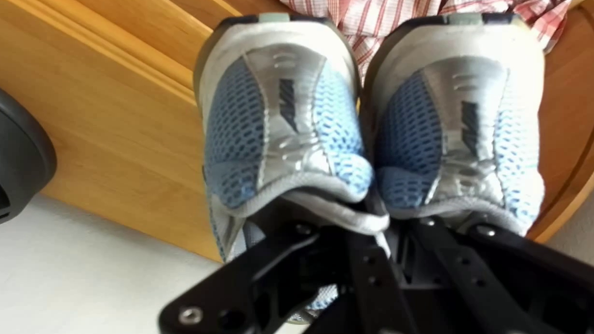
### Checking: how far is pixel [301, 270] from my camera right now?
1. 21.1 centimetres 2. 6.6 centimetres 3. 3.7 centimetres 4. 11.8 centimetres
4.

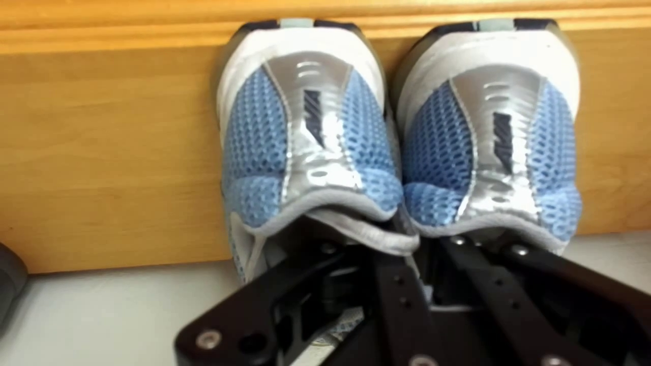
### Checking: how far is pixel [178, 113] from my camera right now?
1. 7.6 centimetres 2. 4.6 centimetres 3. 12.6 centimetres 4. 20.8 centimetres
4.

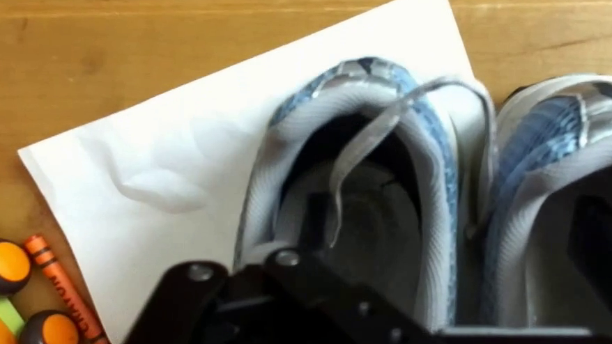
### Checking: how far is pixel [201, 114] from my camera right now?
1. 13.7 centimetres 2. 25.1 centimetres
2.

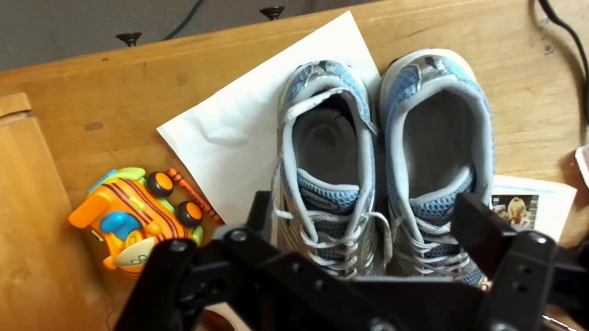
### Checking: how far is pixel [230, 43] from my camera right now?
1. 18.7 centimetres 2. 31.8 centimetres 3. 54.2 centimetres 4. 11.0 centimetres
2.

